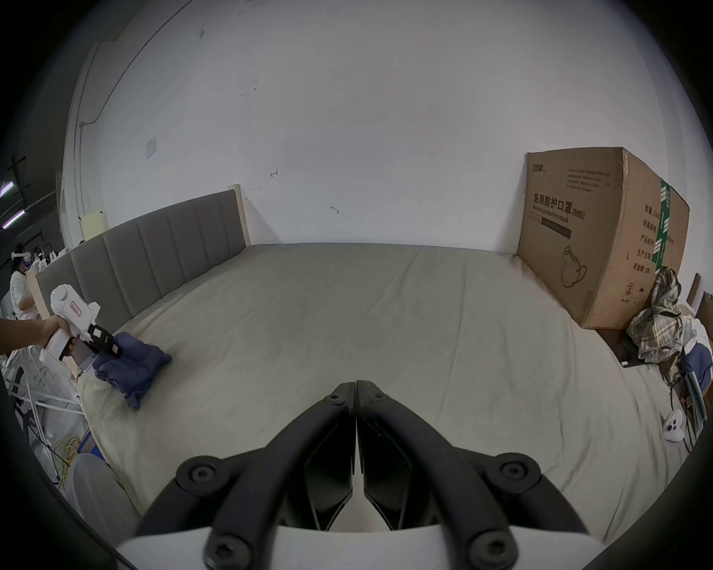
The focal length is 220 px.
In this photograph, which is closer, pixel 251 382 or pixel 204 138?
pixel 251 382

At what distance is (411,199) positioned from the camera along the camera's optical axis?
93.4 centimetres

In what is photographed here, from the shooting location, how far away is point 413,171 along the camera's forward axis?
2.871 feet

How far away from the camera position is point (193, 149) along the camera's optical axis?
1.04 metres

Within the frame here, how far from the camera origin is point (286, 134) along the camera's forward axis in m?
0.92

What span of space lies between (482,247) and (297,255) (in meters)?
0.88

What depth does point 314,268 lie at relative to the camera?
31.84 inches

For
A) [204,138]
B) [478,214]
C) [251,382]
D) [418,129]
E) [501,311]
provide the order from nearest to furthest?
[251,382] < [501,311] < [418,129] < [478,214] < [204,138]

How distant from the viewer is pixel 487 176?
786 mm

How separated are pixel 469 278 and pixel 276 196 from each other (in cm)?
102.7

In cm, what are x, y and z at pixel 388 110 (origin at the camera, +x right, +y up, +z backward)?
(13.7, 77.8, -76.2)

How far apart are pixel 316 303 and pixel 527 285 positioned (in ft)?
2.29

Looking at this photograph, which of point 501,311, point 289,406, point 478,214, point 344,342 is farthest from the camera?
point 478,214

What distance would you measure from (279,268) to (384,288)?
0.45 m

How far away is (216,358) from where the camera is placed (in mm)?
402

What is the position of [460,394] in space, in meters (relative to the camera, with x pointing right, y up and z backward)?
(0.171, -0.181, -0.305)

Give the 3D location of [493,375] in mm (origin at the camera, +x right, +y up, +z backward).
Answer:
(249, -165, -324)

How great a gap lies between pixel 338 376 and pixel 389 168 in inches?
34.98

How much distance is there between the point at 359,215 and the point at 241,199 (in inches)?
28.72

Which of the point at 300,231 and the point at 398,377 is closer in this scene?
the point at 398,377

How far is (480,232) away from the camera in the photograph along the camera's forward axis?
912 mm

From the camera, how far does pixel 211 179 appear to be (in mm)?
1120

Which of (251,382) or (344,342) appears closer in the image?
(251,382)
